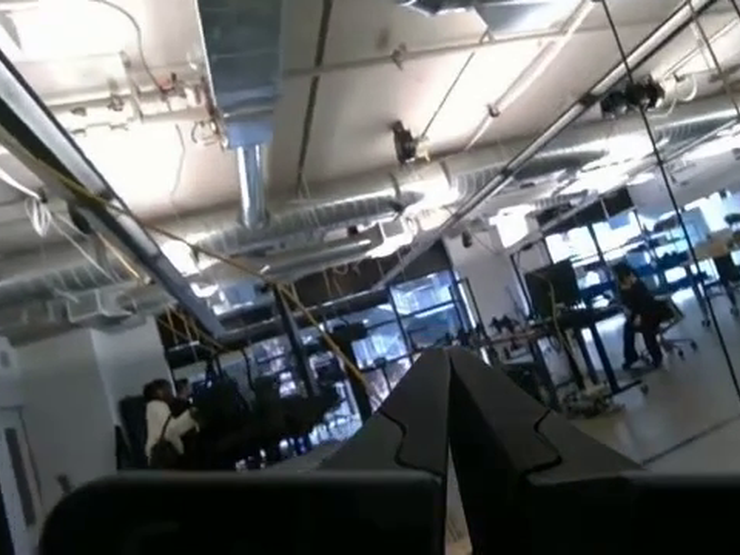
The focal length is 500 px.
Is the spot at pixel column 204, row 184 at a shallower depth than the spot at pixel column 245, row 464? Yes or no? no
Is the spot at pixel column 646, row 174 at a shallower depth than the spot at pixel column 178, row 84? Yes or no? no
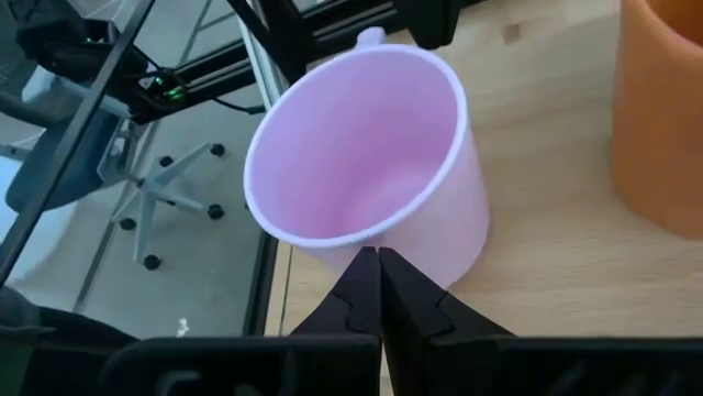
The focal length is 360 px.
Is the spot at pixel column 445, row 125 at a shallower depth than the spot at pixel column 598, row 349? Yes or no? no
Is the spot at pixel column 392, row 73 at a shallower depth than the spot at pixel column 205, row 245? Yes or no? yes
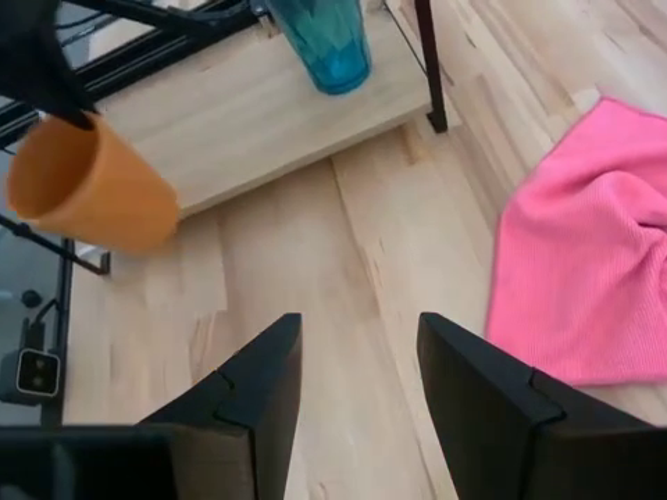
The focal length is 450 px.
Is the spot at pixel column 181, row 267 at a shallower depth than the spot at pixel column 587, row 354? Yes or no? no
